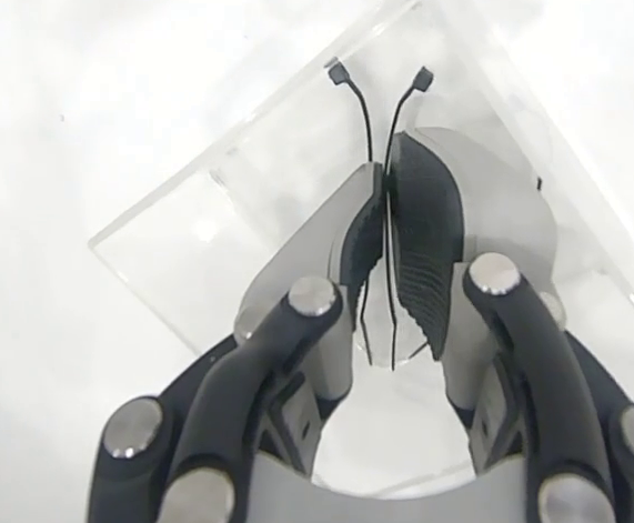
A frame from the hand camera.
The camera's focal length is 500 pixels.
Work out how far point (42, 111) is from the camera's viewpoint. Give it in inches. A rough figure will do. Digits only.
6

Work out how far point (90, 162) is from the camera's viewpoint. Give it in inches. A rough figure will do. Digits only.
6

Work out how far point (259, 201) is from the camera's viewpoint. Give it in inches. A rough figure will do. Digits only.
6

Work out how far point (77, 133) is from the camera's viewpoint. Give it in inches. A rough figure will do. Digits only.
6

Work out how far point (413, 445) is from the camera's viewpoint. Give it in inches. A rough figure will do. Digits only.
7

